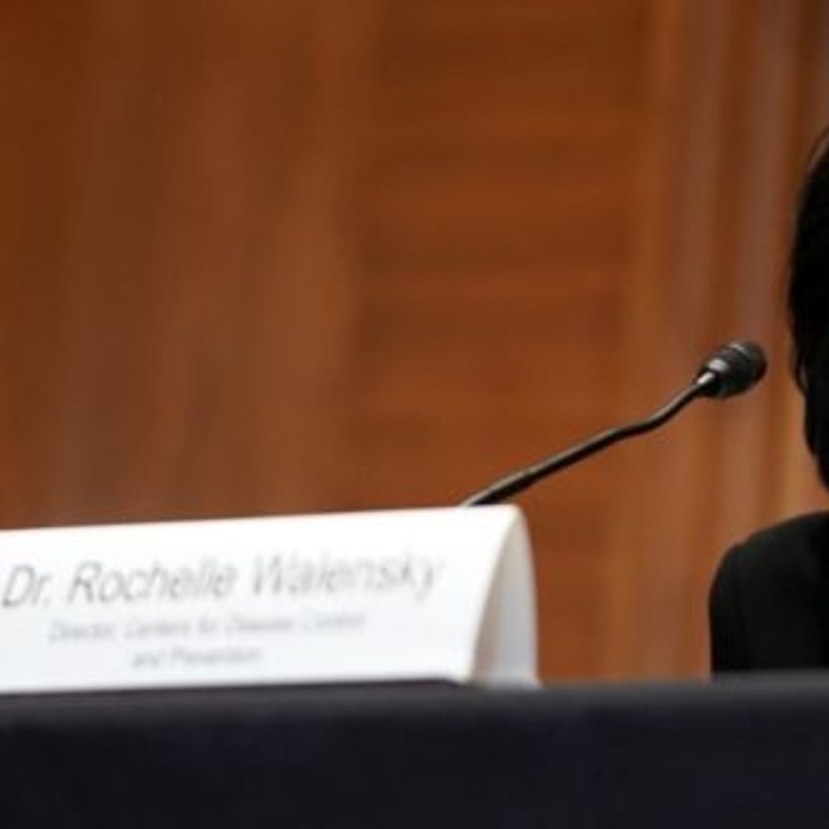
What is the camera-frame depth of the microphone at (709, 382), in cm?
421.9
